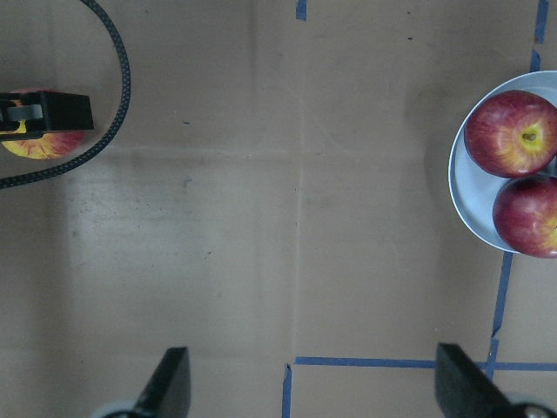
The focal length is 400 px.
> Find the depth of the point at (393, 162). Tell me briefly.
About 426 mm.
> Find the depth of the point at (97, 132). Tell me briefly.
About 425 mm.
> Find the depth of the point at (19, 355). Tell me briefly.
About 478 mm.
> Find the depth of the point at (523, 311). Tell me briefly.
About 459 mm.
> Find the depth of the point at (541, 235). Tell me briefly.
About 371 mm.
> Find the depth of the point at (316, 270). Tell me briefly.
About 452 mm.
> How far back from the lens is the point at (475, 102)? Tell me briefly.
Approximately 412 mm.
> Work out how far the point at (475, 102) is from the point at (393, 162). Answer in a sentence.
I get 101 mm.
